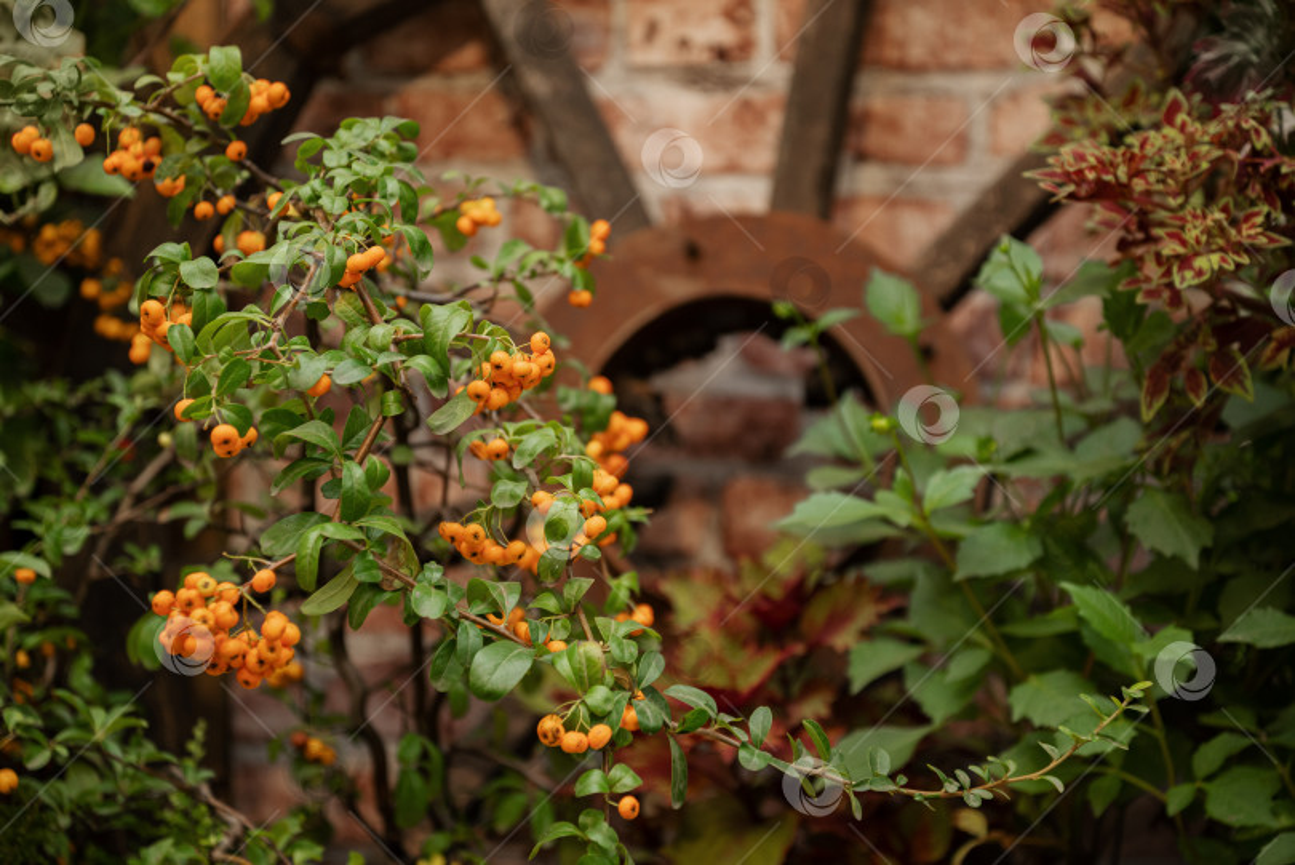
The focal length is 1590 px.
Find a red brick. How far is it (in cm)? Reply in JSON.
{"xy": [704, 123], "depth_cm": 135.5}
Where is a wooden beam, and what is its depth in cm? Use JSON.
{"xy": [984, 231], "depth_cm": 126.9}
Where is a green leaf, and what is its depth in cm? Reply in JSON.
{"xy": [1169, 525], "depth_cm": 102.0}
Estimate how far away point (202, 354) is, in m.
0.867
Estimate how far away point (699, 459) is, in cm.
136.8
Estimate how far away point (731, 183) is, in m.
1.358
